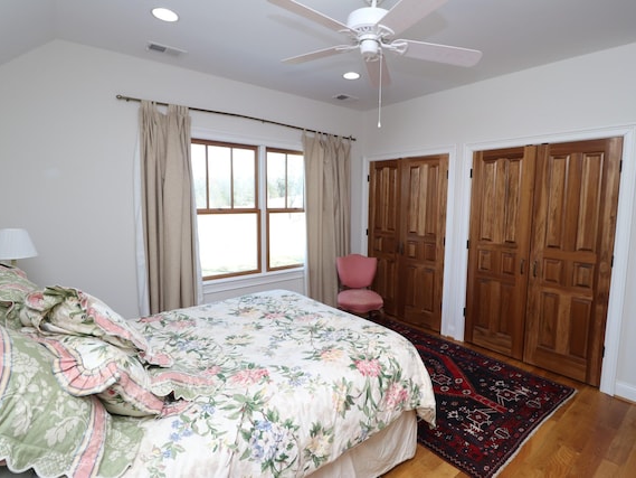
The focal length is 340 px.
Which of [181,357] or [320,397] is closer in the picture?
[320,397]

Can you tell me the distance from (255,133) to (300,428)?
3.06m

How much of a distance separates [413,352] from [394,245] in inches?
97.6

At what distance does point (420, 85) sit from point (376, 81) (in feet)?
4.65

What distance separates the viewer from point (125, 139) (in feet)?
9.94

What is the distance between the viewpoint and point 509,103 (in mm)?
3189

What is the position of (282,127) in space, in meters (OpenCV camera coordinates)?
(-0.40, -1.28, 3.92)

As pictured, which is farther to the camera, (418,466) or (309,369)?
(418,466)

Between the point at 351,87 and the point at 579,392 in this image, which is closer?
the point at 579,392

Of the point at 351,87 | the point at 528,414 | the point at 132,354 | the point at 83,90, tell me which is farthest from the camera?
the point at 351,87

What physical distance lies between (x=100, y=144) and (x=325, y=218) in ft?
7.88

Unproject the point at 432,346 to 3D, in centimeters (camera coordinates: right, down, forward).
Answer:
(120, 112, 353)

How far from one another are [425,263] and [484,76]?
204 centimetres

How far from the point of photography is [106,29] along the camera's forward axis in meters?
2.53

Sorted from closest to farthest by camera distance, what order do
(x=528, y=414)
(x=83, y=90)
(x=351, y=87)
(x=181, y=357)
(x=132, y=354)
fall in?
(x=132, y=354) → (x=181, y=357) → (x=528, y=414) → (x=83, y=90) → (x=351, y=87)

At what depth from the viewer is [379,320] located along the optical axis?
4.34 metres

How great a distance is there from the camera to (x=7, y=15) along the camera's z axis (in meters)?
2.00

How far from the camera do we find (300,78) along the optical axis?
343 cm

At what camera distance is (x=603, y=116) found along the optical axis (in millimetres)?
2628

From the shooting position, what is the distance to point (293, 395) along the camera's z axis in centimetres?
145

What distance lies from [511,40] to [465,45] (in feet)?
1.06

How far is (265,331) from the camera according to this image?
2.13 metres

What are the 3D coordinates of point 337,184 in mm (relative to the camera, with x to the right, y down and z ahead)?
(250, -700, 4360)
